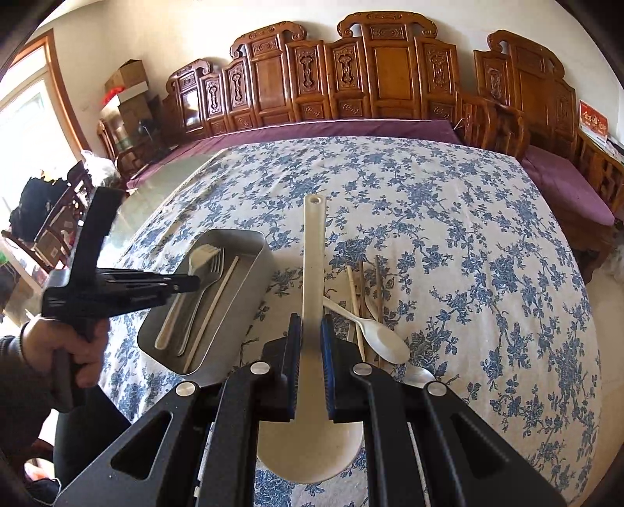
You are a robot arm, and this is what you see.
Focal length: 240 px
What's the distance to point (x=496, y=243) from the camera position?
Roughly 11.5 inches.

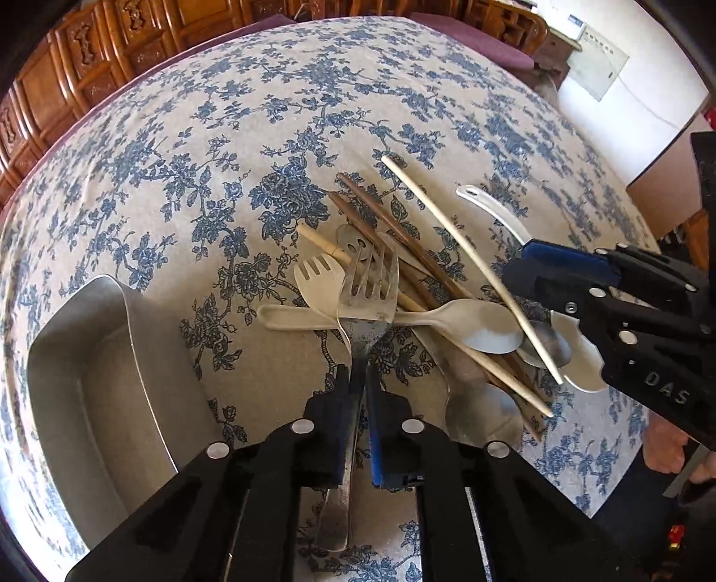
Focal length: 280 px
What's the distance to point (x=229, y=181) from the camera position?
Roughly 6.8 inches.

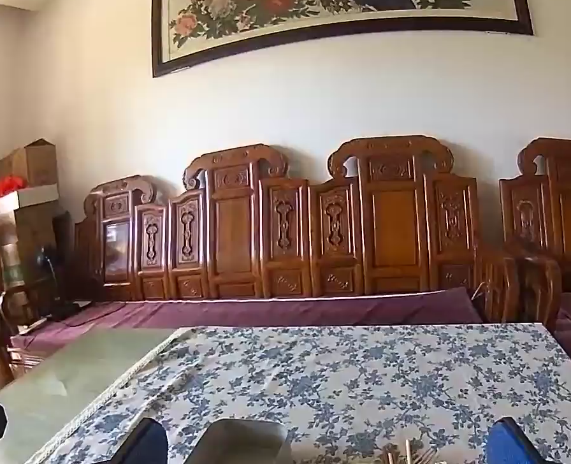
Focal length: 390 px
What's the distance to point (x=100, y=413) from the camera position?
Roughly 25.8 inches.

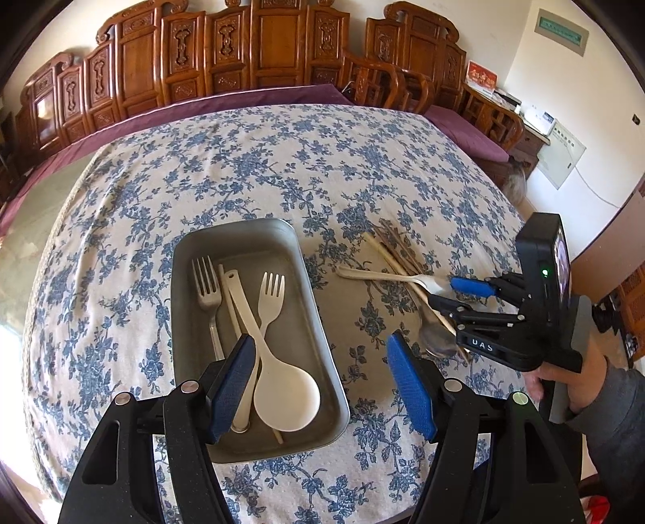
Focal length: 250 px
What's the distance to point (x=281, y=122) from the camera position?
Roughly 18.7 inches.

